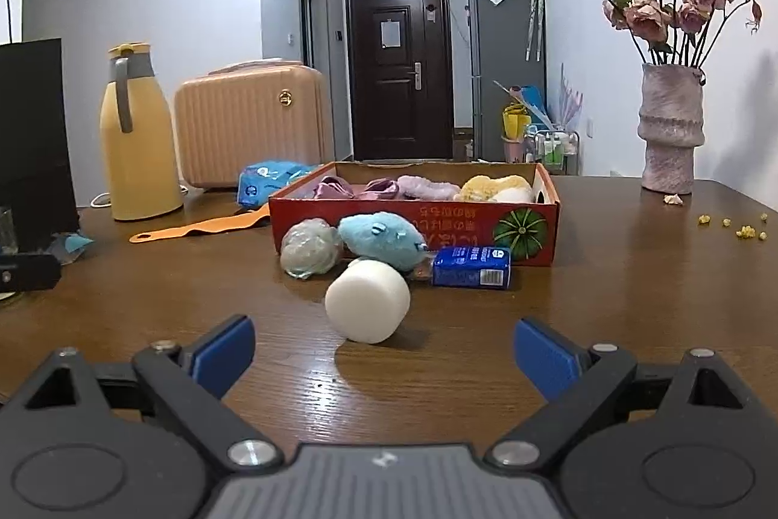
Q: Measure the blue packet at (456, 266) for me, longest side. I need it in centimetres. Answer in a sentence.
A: Measured along its longest side, the blue packet at (456, 266) is about 7.5 centimetres.
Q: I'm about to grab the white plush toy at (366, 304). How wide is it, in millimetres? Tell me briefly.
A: The white plush toy at (366, 304) measures 65 millimetres across.
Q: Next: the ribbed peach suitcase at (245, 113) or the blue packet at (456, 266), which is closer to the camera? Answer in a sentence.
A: For the ribbed peach suitcase at (245, 113) versus the blue packet at (456, 266), closer to the camera is the blue packet.
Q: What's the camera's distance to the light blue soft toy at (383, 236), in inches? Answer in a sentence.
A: The light blue soft toy at (383, 236) is at a depth of 16.6 inches.
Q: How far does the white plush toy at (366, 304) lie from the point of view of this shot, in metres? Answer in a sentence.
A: In this image, the depth of the white plush toy at (366, 304) is roughly 0.330 metres.
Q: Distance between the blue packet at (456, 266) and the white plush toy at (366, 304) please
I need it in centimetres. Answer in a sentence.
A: Measured point to point, the blue packet at (456, 266) and the white plush toy at (366, 304) are 12.3 centimetres apart.
